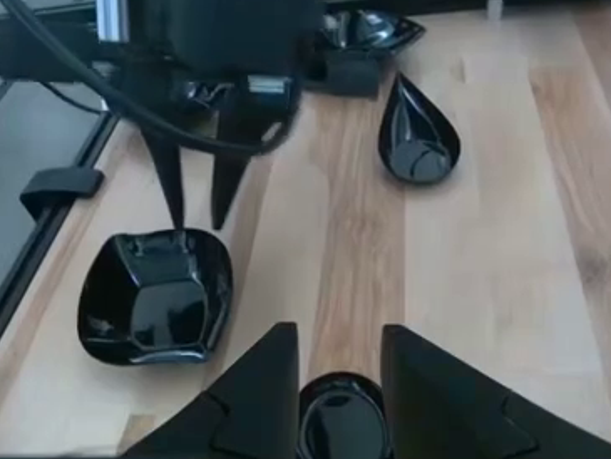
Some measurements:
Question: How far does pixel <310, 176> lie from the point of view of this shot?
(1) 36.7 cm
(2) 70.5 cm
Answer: 1

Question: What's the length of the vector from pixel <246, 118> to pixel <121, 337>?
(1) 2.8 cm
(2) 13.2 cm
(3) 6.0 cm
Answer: 2

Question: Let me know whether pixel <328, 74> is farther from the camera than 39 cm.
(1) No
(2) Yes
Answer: 1

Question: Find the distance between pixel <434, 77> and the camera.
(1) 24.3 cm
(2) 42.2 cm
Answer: 2

